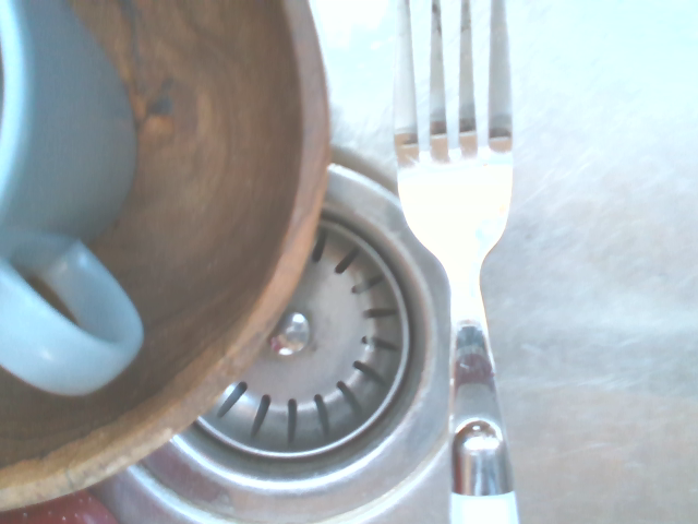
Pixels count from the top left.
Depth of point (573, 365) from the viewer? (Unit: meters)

That's 0.210 m.

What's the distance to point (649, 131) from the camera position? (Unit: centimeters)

Roughly 20.6 cm from the viewpoint.

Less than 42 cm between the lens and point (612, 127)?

Yes.

